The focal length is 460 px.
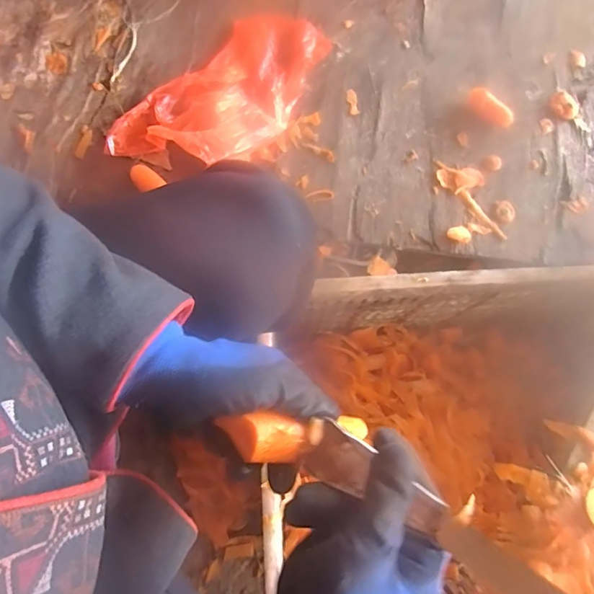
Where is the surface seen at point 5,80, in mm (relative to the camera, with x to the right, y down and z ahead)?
(-347, -258, 545)

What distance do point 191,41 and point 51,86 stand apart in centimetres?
17.5

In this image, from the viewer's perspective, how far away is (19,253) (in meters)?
0.27

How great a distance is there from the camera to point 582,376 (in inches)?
27.56

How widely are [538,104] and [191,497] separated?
724 millimetres

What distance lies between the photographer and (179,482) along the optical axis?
2.332ft

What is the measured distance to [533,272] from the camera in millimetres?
518

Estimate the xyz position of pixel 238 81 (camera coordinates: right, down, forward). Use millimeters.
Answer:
(-69, -257, 543)

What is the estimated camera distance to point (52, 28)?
561mm

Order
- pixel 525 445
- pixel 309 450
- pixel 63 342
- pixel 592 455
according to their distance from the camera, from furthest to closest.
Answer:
pixel 525 445 > pixel 592 455 > pixel 309 450 > pixel 63 342

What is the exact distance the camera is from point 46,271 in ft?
0.88

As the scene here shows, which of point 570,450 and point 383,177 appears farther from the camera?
point 383,177

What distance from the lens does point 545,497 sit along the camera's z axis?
44.5 centimetres

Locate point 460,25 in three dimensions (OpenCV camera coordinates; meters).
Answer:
(0.207, -0.343, 0.578)

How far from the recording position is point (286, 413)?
0.30m

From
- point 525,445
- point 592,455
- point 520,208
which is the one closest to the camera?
point 592,455

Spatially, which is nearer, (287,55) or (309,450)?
(309,450)

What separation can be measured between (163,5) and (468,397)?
704mm

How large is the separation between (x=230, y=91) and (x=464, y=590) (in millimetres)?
621

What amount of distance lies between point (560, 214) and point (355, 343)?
34.0 cm

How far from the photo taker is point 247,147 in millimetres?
472

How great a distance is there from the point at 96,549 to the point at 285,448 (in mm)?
119

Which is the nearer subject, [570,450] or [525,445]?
[570,450]
